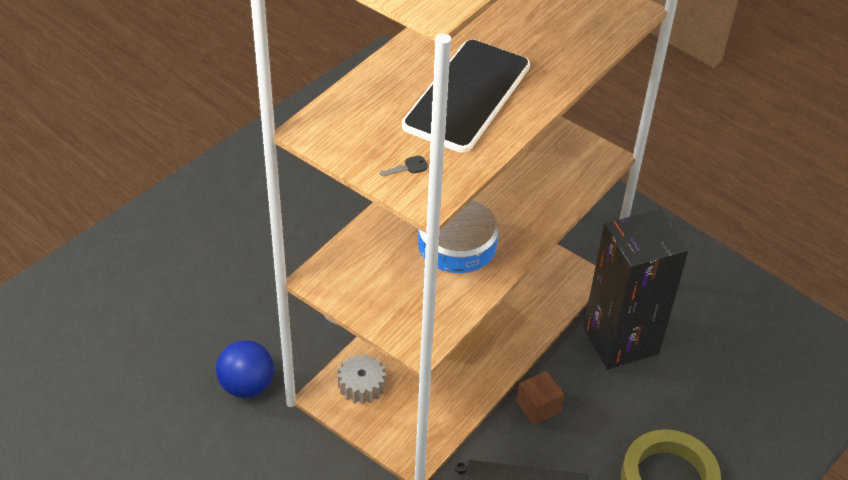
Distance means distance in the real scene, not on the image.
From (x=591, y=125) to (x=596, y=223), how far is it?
1519mm

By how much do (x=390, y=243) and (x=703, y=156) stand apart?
190.4 centimetres

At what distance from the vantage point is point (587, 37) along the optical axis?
1270mm

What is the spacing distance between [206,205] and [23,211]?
4.537 feet

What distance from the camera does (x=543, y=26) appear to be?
4.197ft

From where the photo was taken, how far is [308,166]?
68.63 inches

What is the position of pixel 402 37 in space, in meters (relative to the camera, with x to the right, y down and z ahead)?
(-0.021, -0.202, 1.261)

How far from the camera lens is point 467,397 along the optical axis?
148.6cm

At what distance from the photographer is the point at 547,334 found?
61.11 inches

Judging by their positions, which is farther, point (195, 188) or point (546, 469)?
point (195, 188)

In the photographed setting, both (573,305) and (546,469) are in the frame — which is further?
(573,305)

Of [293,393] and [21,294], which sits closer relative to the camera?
[293,393]

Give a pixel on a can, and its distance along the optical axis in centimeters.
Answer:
(466, 240), 131.9 centimeters

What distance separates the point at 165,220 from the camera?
1668mm

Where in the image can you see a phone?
[470, 94]

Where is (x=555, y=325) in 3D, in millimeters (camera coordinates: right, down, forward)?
(162, 106, 1562)

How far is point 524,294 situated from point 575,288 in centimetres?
6.6

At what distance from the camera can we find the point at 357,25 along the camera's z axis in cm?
340.8

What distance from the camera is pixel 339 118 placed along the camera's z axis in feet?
3.867
